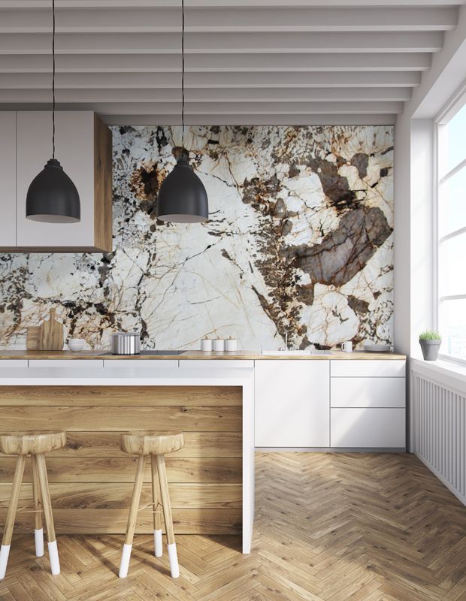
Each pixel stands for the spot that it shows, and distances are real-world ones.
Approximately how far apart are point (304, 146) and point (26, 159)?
2.52 metres

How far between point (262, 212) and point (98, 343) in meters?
2.02

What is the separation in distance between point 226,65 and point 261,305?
2.15 metres

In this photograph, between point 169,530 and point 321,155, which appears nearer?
point 169,530

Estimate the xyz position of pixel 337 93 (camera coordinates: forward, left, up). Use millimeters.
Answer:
(4348, -870, 1719)

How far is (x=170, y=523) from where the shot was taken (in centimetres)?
241

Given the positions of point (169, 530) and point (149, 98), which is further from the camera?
point (149, 98)

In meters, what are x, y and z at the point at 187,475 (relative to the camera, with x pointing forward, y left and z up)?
(2.80, 0.24, -0.94)

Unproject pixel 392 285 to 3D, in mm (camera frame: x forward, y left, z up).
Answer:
(4961, -1513, 139)

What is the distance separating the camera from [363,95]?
172 inches

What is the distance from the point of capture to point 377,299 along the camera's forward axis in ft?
16.3

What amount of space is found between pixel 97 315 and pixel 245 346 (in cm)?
145

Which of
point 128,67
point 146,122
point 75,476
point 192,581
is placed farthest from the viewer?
point 146,122

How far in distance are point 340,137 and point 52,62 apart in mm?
2609

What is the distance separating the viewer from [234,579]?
2.36m

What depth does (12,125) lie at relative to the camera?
452cm

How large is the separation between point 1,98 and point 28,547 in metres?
3.58

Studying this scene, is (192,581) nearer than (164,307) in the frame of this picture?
Yes

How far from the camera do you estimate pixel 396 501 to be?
10.9ft

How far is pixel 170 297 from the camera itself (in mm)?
5023

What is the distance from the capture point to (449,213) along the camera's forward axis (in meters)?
4.26

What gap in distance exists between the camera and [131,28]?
129 inches

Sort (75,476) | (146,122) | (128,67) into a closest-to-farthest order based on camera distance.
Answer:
(75,476) → (128,67) → (146,122)
